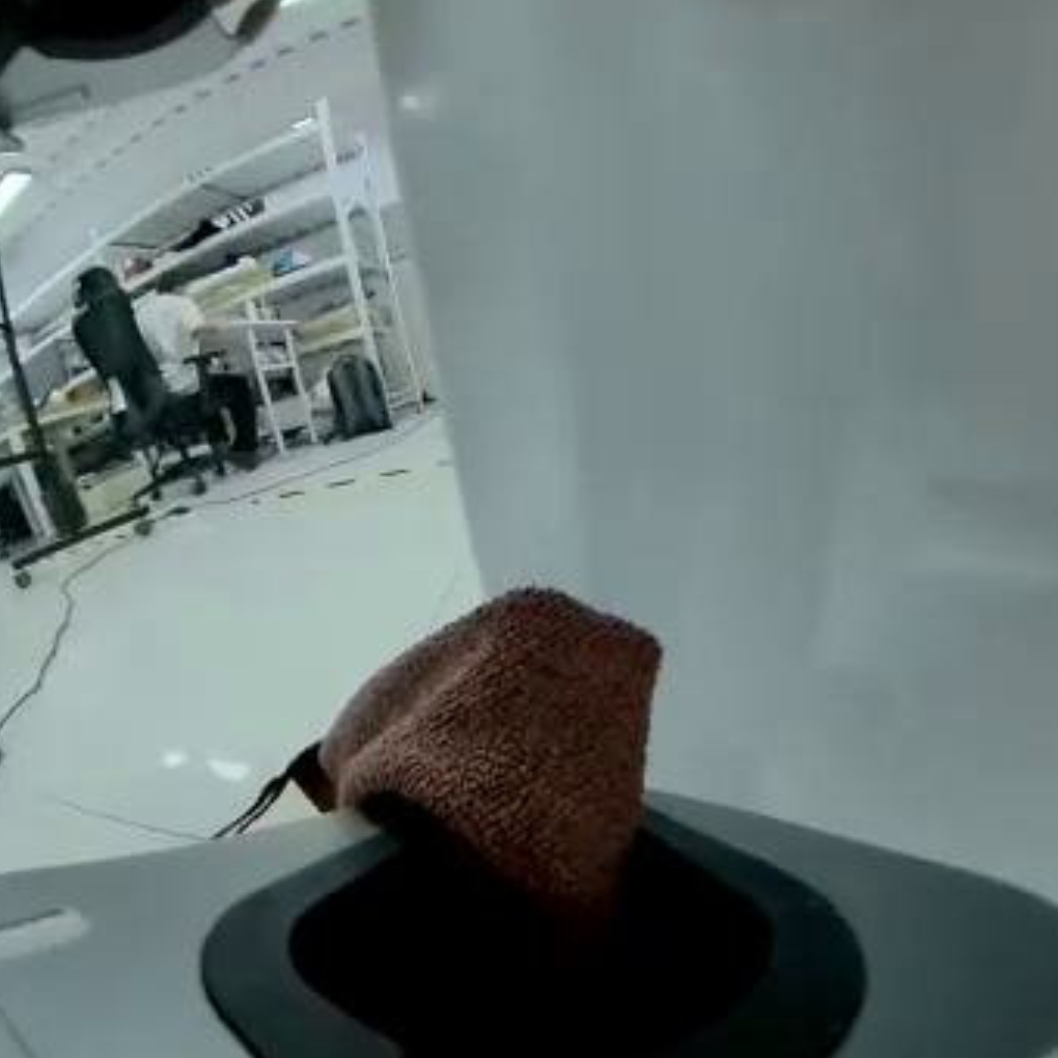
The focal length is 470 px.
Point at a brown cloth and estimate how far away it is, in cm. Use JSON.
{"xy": [505, 726], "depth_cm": 7.9}
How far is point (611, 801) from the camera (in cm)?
7.7
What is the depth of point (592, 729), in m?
0.082
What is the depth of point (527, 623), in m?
0.087
